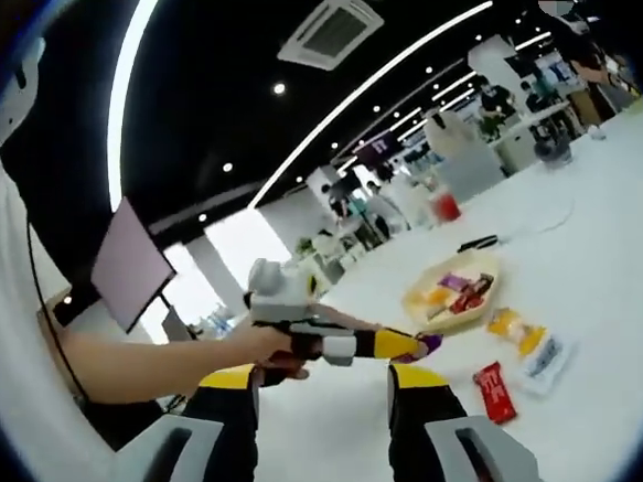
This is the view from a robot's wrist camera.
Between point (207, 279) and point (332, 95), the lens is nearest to point (332, 95).
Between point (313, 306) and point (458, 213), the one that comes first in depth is point (313, 306).
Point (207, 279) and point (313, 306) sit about 4.86 m from each other.
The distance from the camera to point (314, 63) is 1.96 m.
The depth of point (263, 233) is 5.51 m.
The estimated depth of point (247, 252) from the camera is 5.16 m.
